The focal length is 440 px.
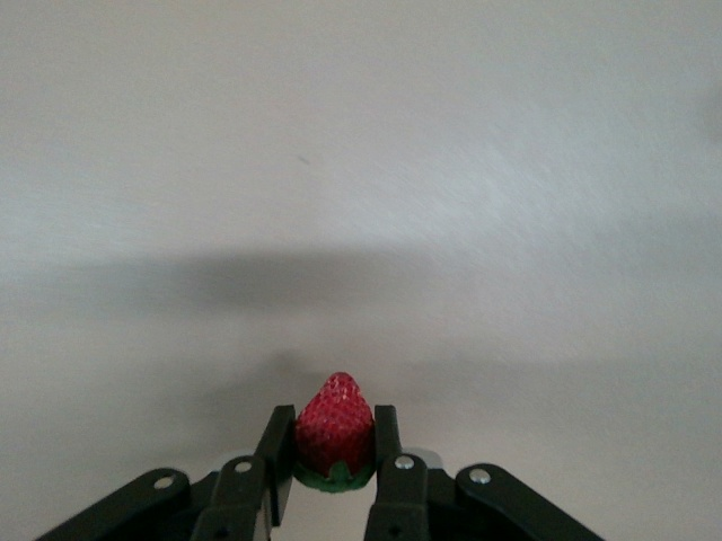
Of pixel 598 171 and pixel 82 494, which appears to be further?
pixel 82 494

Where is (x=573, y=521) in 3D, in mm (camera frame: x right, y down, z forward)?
(45, 54, 93)

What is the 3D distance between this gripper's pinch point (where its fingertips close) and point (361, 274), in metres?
0.082

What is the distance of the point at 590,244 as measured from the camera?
21.4 cm

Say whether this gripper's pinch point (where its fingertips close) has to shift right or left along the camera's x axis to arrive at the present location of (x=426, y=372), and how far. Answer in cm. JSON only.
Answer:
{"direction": "right", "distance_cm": 4.3}

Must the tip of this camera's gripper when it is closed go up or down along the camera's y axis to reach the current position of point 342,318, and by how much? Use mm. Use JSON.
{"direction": "up", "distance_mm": 36}

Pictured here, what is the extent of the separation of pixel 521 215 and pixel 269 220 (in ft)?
0.412

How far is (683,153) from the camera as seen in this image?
0.210 m

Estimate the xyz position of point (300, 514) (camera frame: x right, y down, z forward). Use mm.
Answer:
(-33, 129, 230)

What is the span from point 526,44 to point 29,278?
278 millimetres

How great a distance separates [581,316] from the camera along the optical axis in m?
0.217

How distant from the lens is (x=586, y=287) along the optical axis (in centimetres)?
21.6

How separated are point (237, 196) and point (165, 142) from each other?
0.046m

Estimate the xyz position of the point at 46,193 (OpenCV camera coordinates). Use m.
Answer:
(-0.163, -0.041, 0.223)

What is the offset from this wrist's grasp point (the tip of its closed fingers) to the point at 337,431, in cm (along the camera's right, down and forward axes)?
(0.3, -1.1, -3.0)

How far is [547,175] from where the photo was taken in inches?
8.37

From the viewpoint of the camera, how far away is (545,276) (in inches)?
8.51

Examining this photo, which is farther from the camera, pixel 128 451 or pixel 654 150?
pixel 128 451

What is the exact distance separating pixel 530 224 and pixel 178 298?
18.2 centimetres

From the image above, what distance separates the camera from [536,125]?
21.1cm

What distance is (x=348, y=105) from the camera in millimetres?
214

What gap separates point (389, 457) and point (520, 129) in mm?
166

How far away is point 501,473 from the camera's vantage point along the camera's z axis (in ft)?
0.359

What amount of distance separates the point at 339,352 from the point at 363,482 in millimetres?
92
